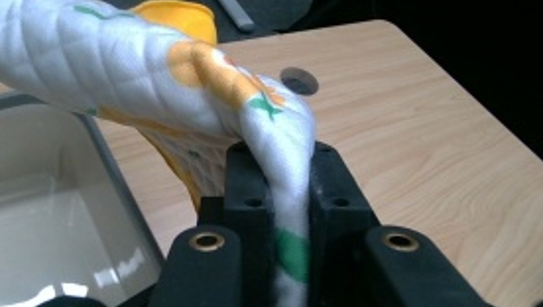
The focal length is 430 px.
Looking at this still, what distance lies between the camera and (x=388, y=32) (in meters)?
0.66

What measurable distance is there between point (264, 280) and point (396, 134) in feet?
1.51

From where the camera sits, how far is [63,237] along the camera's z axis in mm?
308

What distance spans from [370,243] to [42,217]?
306 millimetres

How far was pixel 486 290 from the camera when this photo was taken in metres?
0.41

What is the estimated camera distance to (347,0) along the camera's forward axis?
5.041 feet

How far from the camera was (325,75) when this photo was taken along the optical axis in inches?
21.39

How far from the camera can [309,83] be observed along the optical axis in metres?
0.52

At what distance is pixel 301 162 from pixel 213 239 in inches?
1.10

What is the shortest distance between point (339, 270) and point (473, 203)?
1.476 feet

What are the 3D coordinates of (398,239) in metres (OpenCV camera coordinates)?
(0.022, 0.015, 0.076)

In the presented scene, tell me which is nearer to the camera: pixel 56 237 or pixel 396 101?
pixel 56 237

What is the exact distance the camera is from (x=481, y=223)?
0.47 m

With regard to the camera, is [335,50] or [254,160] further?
[335,50]

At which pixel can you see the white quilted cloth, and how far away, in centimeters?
(144, 73), 10.3 centimeters

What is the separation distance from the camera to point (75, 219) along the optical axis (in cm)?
32.0

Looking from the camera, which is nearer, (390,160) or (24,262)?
(24,262)

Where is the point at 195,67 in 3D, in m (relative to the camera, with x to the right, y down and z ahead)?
(-0.018, -0.021, 0.102)
